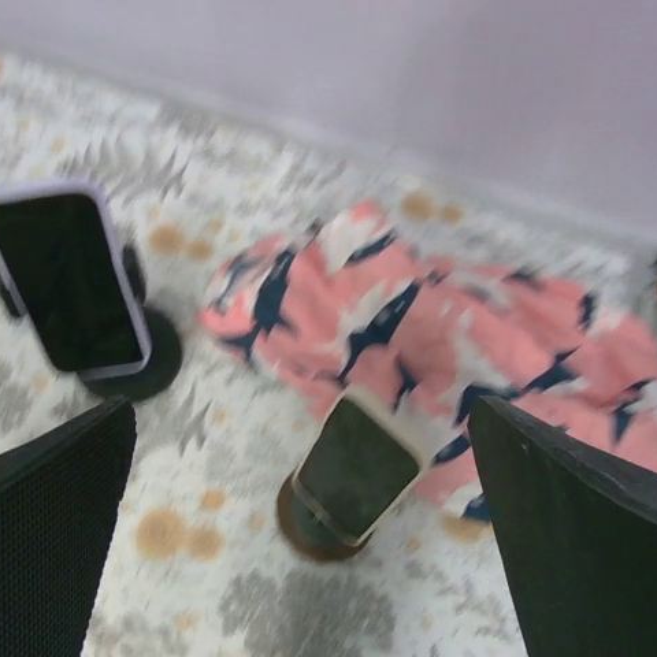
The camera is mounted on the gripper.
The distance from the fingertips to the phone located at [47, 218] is 27.6cm.
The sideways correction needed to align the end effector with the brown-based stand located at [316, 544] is 0.9cm right.
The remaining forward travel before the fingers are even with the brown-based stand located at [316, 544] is 11.5cm.
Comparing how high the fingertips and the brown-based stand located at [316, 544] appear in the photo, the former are higher.
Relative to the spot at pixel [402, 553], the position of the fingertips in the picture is higher.
